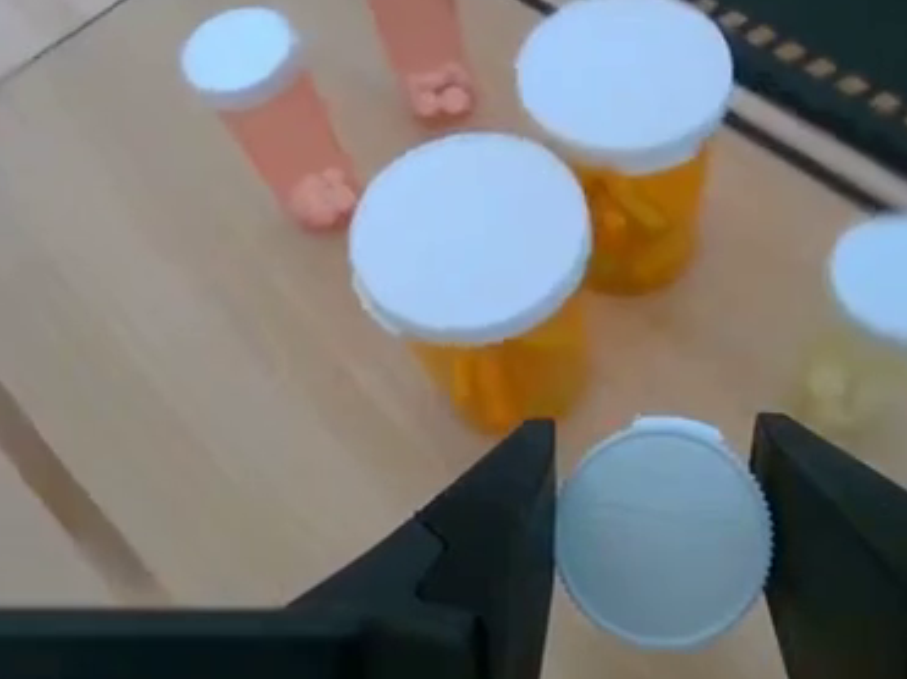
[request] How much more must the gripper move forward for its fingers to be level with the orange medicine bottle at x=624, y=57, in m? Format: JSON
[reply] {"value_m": 0.077}
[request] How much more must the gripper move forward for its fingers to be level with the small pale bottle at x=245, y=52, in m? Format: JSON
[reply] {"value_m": 0.094}
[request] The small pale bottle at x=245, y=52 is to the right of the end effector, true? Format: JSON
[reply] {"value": false}
